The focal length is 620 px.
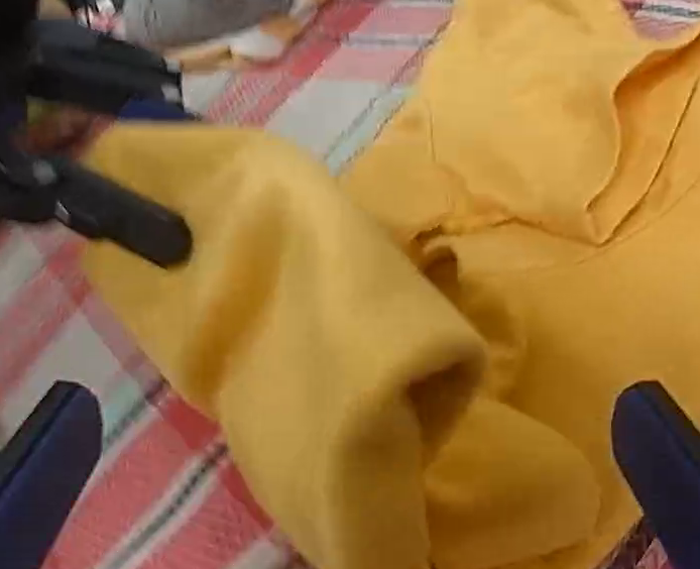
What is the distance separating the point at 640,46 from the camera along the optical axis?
213 millimetres

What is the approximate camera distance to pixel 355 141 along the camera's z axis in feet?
0.99

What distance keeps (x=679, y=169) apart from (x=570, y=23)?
108mm

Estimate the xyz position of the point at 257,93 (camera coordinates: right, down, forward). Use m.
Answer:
(-0.061, -0.125, 0.393)

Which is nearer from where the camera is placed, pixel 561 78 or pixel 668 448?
pixel 668 448

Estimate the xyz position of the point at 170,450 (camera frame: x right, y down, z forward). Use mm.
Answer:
(-72, 68, 237)

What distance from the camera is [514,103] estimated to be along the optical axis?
0.816ft

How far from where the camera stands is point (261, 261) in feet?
0.50

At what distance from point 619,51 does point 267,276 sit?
0.17 metres

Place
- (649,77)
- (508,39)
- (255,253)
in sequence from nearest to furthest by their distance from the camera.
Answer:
(255,253)
(649,77)
(508,39)

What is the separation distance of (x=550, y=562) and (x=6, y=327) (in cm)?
34.3

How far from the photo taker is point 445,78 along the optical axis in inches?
11.18

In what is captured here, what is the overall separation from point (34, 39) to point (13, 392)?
7.87 inches

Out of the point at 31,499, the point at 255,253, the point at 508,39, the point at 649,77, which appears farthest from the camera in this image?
the point at 508,39

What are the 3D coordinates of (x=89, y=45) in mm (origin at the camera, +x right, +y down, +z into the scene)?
(-101, -90, 211)

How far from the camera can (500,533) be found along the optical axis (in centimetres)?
14.1

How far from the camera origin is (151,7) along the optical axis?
0.46 metres

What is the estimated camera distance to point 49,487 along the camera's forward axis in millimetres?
94

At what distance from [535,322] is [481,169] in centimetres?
7.0

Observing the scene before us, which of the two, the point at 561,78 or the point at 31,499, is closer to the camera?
the point at 31,499

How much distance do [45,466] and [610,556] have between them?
138mm

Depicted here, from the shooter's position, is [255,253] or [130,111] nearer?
[255,253]

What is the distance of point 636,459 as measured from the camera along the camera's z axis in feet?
0.35
